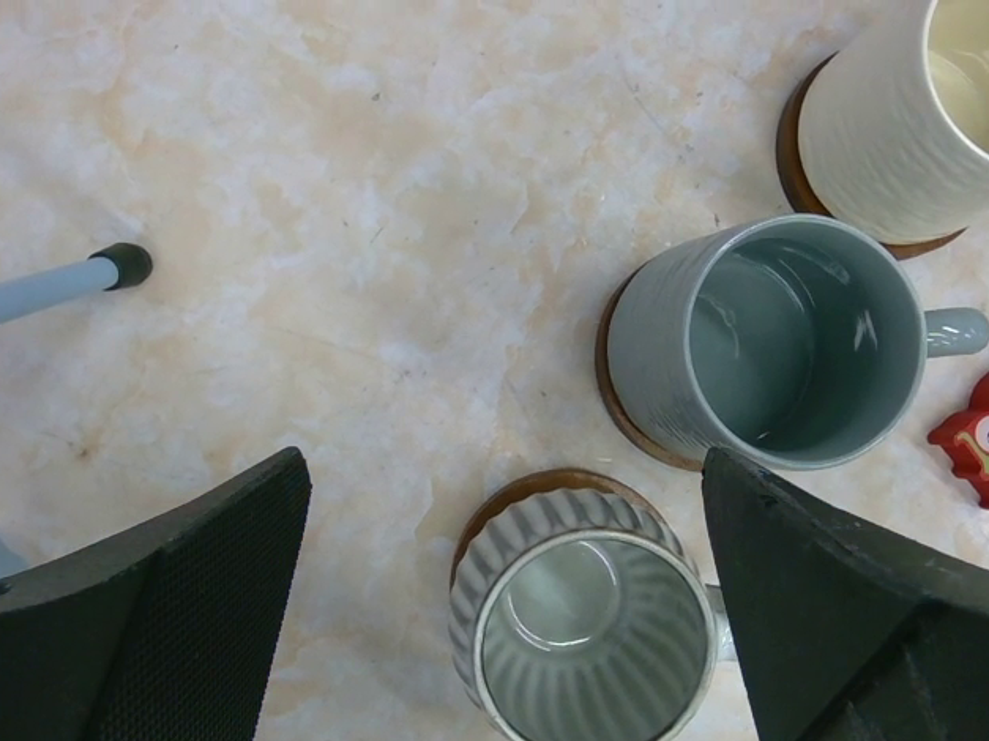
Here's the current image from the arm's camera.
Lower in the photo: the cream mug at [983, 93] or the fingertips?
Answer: the fingertips
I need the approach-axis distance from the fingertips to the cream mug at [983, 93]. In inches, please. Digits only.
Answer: 8.6
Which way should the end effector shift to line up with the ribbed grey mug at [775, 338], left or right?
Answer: right
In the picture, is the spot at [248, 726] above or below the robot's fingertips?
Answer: below
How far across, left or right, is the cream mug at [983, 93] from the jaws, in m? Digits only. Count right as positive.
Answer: 0.220
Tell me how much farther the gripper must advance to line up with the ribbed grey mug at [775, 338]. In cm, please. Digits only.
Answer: 14.0
